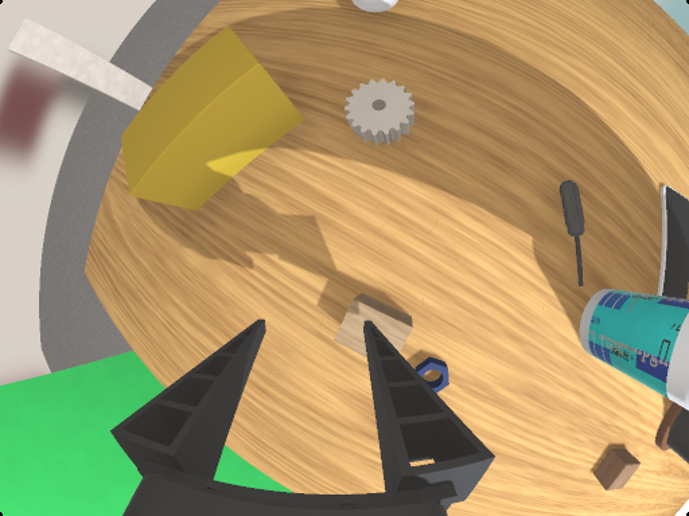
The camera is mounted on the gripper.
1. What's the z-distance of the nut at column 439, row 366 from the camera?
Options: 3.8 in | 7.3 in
7.3 in
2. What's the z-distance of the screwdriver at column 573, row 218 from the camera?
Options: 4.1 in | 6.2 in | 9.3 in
6.2 in
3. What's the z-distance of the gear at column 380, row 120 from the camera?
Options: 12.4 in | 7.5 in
7.5 in
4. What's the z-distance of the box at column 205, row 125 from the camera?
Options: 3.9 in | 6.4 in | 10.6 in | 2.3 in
6.4 in
